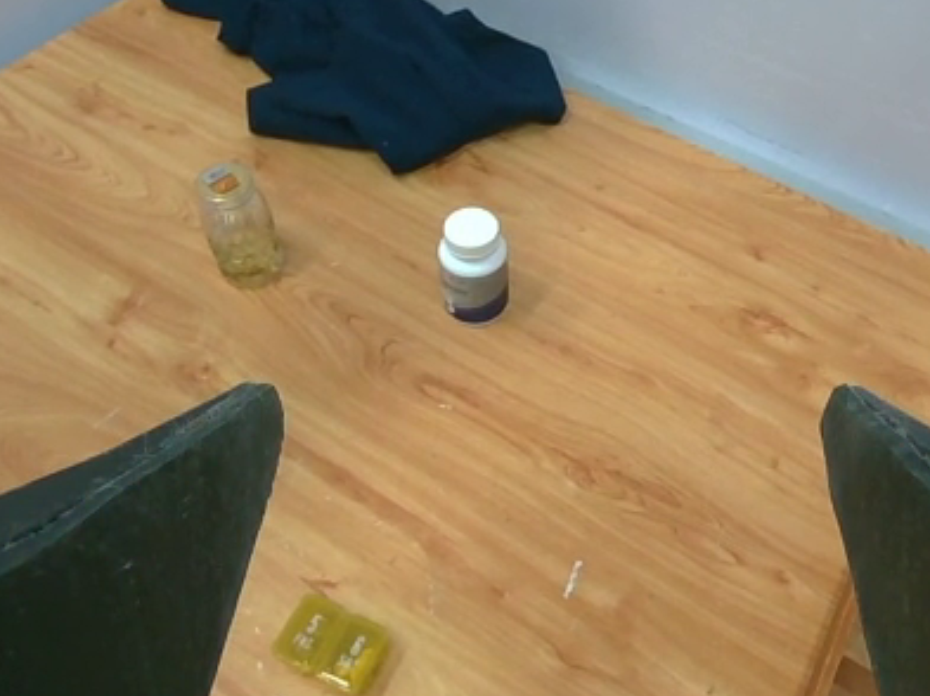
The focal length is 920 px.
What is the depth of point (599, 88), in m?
0.900
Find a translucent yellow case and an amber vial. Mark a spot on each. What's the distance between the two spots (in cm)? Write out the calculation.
Translucent yellow case: pixel (325, 640), depth ≈ 53.3 cm
Amber vial: pixel (235, 214), depth ≈ 67.0 cm
Difference across the image ≈ 27.9 cm
Depth difference = 67.0 - 53.3 = 13.7 cm
Total distance = √(difference across the image² + depth difference²) = √(27.9² + 13.7²) = 31.1 cm
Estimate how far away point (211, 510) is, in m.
0.125
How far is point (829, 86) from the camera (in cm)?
77.3
